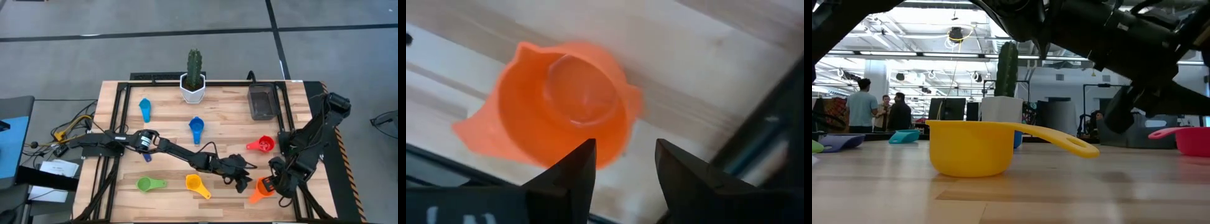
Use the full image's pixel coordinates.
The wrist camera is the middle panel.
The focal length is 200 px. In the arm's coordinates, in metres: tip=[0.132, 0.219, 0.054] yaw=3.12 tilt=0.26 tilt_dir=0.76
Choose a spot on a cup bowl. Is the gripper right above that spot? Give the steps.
Cup bowl: pixel (564, 102)
Where the gripper would land: (628, 138)
Gap right in the picture ≈ -0.056 m
Gap up in the picture ≈ -0.003 m
Picture right, in the arm's axes = (cos(yaw), sin(yaw)) = (cos(3.12), sin(3.12)) = (-1.000, 0.022)
Picture up, in the arm's axes = (-sin(yaw), cos(yaw)) = (-0.022, -1.000)
Move = gap right * picture right + gap up * picture up = -0.056 * (-1.000, 0.022) + (-0.003) * (-0.022, -1.000) = (0.056, 0.002) m
Target = tip + move = (0.132, 0.219) + (0.056, 0.002) = (0.188, 0.221) m
Length of the move = sqrt(0.056^2 + 0.002^2) = 0.056 m
Lined up (within 0.02 m)? 0.056 >= 0.02, so no
